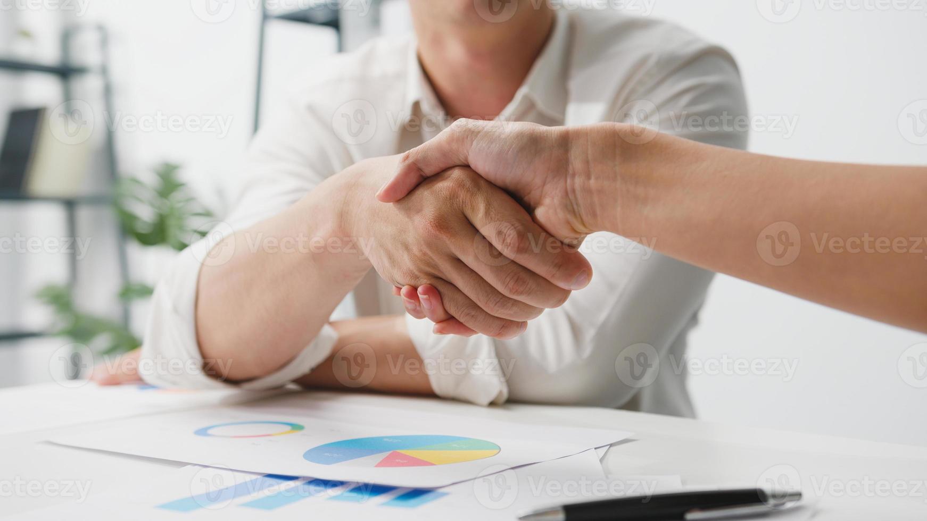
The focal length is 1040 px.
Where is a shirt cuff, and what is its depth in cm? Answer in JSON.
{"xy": [183, 344], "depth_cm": 81.6}
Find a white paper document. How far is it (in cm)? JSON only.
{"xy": [341, 442], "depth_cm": 64.4}
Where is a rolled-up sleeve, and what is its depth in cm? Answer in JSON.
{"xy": [256, 201], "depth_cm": 92.2}
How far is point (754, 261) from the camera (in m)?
0.591
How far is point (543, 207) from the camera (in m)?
0.695
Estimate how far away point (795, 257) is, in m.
0.578
